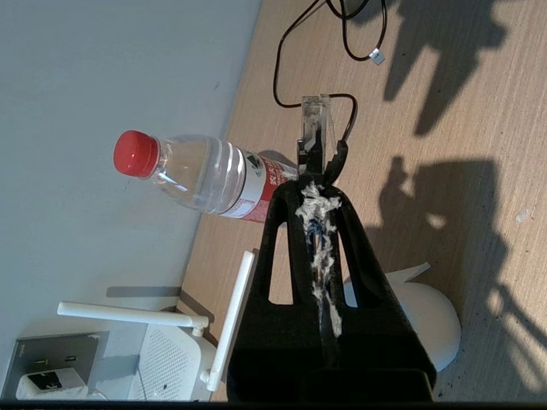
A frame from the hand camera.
Input: Which object has the greater depth, the router at x=167, y=356 or the surface at x=517, y=255?
1. the surface at x=517, y=255
2. the router at x=167, y=356
Output: 2
Input: Need the farther of the surface at x=80, y=361 and the surface at x=72, y=52 from the camera.
1. the surface at x=80, y=361
2. the surface at x=72, y=52
Output: 1
Input: distance from camera to the surface at x=439, y=79?
1. 34.1cm
2. 48.3cm
Output: 1
Input: For this image, determine the depth of the surface at x=465, y=82.
1. 96.4cm
2. 165.7cm
3. 32.6cm
4. 56.1cm
Output: 3
Input: 20cm: is the surface at x=68, y=342 farther than that from the camera?
1. Yes
2. No
Output: 1
Input: Say the depth of the surface at x=19, y=335.
1. 159.4cm
2. 63.3cm
3. 100.5cm
4. 39.9cm
Output: 4
